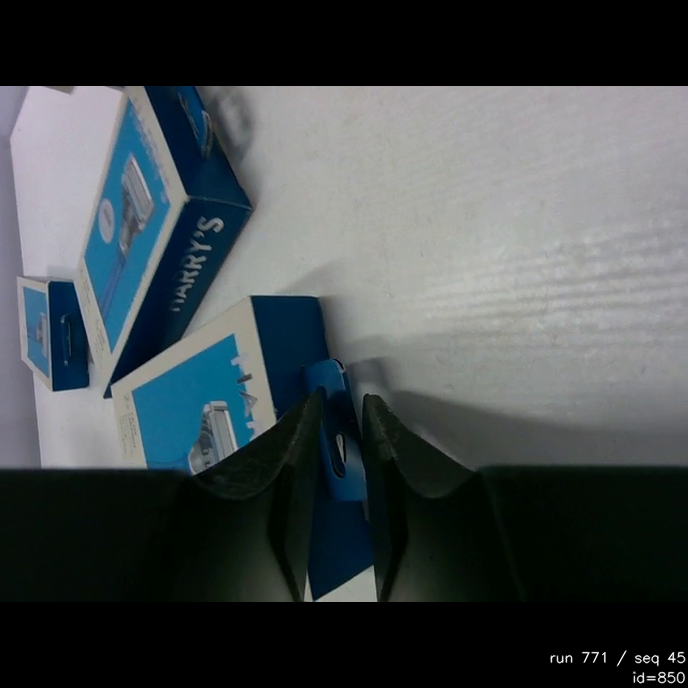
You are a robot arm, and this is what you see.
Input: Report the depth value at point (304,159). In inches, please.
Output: 7.3
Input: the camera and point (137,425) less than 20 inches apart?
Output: yep
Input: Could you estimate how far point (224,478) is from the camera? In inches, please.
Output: 2.9
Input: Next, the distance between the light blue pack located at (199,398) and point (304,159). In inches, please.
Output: 4.6
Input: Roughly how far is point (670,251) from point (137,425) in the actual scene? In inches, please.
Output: 10.1
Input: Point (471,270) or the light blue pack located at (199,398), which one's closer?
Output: point (471,270)
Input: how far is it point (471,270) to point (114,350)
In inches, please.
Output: 9.6
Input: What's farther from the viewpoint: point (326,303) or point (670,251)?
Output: point (326,303)
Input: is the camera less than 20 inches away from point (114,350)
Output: yep
